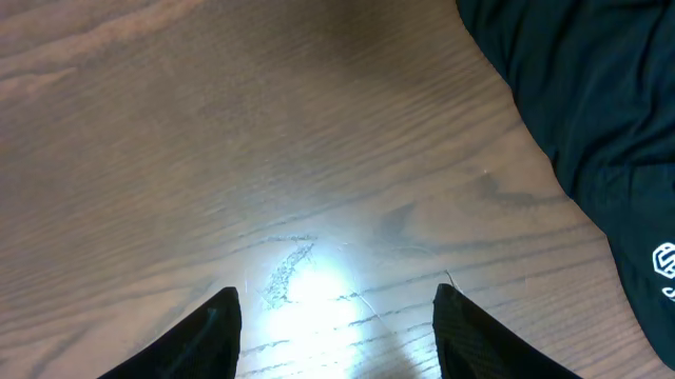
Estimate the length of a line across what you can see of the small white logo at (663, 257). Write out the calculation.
Actual size ≈ 2.2 cm
Edges: (663, 243), (663, 275)
Apparent size = 275 − 243 = 32 px
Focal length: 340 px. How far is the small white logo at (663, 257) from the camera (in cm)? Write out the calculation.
Depth = focal length × actual size / apparent size = 340 × 2.2 / 32 = 23.4 cm
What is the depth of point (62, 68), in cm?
24.4
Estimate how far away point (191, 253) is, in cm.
25.8
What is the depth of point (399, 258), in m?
0.249
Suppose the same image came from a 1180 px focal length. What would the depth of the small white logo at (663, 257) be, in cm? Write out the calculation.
Depth = focal length × actual size / apparent size = 1180 × 2.2 / 32 = 81.1 cm
